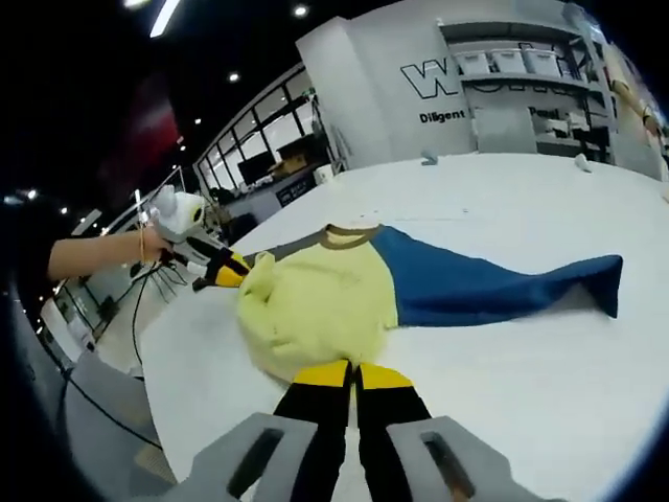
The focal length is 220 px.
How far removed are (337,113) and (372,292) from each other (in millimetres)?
2677

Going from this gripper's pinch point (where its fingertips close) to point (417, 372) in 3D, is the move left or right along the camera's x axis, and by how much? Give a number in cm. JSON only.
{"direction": "right", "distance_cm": 5.2}

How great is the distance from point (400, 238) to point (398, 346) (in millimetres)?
196

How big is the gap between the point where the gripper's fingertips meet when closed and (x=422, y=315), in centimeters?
11.2

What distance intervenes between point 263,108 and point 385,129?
2.819 m

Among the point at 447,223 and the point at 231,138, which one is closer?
the point at 447,223

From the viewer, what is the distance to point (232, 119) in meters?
3.774

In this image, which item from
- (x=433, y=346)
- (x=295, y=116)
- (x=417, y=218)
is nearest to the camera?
(x=433, y=346)

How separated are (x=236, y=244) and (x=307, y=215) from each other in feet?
0.928

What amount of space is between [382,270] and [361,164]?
2547 millimetres

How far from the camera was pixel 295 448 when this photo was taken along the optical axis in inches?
1.74

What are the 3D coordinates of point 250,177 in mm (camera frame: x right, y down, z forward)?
(-1314, -1149, 2650)

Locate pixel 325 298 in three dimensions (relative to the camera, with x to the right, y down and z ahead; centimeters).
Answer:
(-2.9, 5.0, 29.4)

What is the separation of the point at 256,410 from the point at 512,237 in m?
0.405

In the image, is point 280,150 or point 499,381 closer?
point 499,381

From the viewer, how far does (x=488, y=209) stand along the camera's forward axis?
353mm

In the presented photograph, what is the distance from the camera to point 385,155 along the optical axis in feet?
7.732

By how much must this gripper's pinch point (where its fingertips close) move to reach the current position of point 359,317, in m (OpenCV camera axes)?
(0.003, 0.008, 0.118)

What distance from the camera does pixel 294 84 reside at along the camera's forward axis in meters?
2.826

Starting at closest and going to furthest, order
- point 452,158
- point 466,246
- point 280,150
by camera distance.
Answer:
point 466,246 < point 452,158 < point 280,150

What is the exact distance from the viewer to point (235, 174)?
4708mm

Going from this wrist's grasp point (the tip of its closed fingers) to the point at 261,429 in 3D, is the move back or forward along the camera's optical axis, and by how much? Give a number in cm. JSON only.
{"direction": "back", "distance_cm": 7.7}

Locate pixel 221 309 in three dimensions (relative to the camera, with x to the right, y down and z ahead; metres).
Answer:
(-0.249, 0.094, 0.380)

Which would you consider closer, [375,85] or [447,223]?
[447,223]

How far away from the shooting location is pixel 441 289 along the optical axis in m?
0.231

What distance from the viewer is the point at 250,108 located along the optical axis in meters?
3.458

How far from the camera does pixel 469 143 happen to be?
192.9 centimetres
